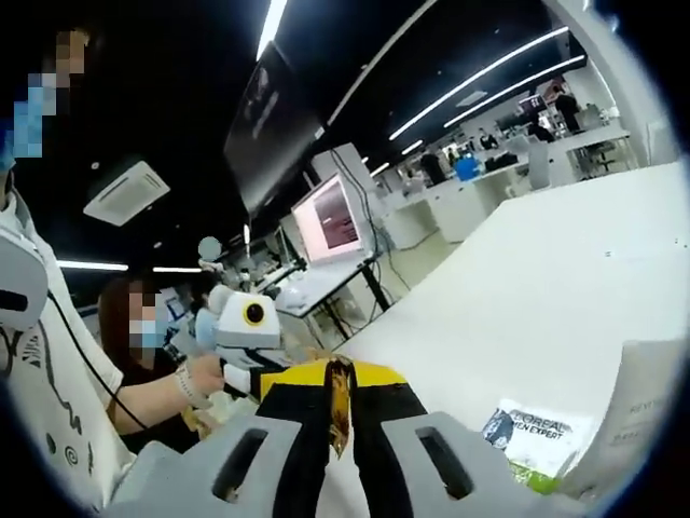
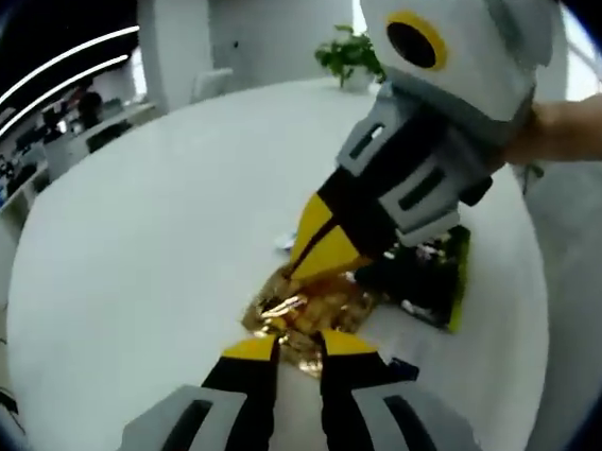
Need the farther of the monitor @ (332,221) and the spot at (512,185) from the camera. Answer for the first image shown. The spot at (512,185)
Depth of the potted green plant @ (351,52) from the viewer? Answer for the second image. 0.73 m
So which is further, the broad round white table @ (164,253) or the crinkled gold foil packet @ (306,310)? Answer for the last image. The broad round white table
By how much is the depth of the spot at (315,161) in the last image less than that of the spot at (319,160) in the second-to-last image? 4.27 m
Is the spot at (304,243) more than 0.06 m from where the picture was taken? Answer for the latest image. Yes
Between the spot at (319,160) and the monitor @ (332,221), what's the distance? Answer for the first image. 4.41 m
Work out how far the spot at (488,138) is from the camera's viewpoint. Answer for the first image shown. 3.81 m
